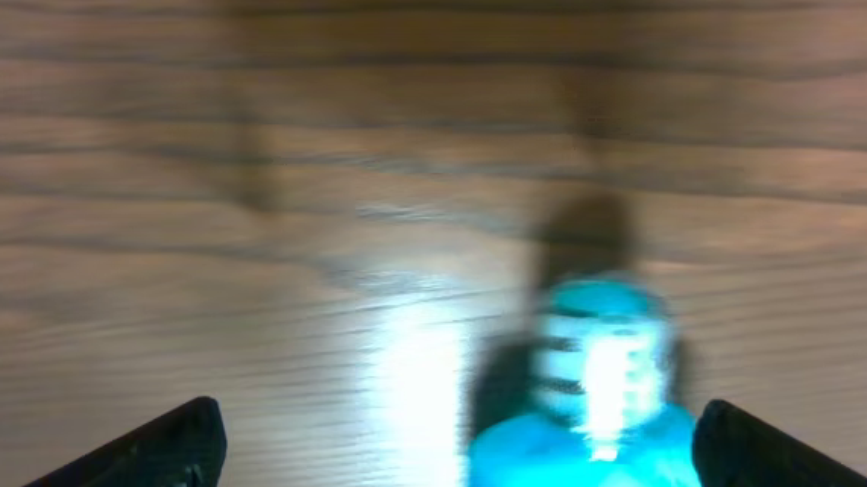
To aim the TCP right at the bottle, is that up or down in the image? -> down
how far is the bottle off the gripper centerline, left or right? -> right 0.03 meters
